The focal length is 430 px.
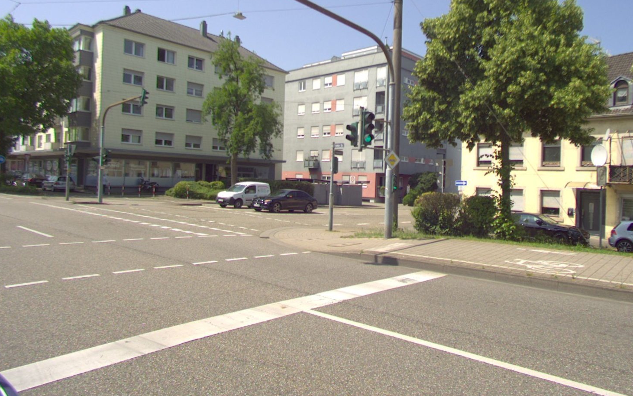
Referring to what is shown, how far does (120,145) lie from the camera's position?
42.7 metres

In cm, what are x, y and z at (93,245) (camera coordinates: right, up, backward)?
(-527, -107, -1067)

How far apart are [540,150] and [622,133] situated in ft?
13.8

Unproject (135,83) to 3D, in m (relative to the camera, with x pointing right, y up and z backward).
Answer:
(-18.97, 11.70, -46.11)

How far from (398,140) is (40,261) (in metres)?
11.6

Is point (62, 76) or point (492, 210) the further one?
point (62, 76)

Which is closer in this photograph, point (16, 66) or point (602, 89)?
point (602, 89)

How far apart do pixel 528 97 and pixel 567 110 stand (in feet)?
4.05

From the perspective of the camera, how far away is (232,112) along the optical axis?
4609 cm

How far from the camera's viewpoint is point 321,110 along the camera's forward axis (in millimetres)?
65817

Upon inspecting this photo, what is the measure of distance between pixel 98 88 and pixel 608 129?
135 feet

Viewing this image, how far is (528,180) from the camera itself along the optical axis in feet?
81.9

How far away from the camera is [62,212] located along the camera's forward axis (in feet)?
65.2

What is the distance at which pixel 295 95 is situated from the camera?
2757 inches

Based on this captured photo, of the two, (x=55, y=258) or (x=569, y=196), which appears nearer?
(x=55, y=258)

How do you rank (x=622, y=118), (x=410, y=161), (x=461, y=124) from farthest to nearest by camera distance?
(x=410, y=161) > (x=622, y=118) > (x=461, y=124)

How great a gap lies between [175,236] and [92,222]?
5.24 m

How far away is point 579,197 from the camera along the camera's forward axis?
75.2 feet

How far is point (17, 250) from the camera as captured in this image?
9413mm

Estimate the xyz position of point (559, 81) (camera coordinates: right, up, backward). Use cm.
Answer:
(796, 369, -1350)

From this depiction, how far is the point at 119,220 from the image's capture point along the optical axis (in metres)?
17.4

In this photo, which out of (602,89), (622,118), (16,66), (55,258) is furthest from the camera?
(16,66)

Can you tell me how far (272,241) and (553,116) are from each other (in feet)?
37.7
